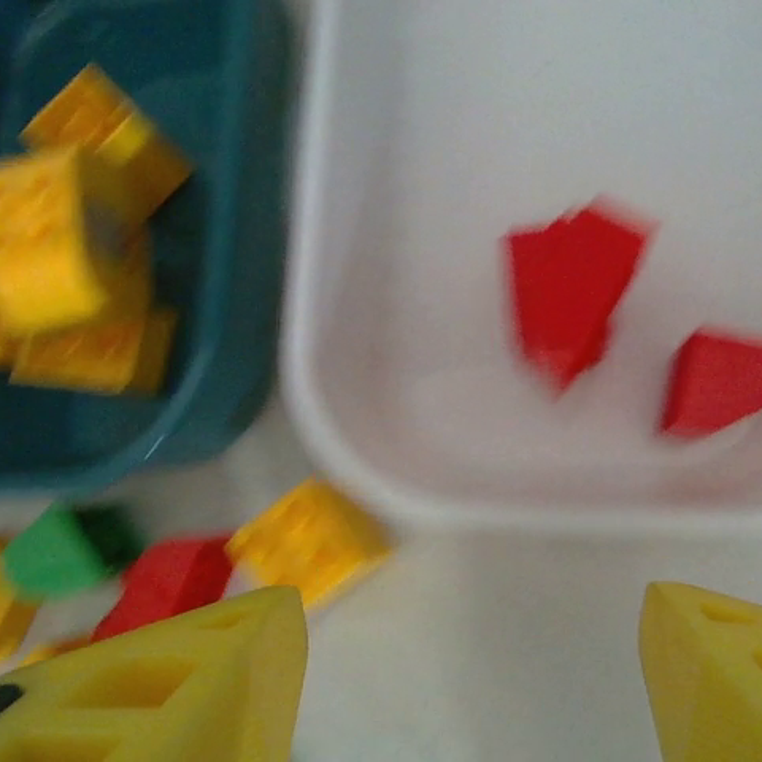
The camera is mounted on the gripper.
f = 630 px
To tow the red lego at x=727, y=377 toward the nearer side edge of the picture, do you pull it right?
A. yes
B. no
A.
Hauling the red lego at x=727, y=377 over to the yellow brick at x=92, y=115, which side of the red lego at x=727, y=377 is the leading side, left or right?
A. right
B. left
B.
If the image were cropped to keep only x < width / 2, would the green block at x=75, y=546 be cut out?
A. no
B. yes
A.
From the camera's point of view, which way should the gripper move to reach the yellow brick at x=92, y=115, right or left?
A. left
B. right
A.
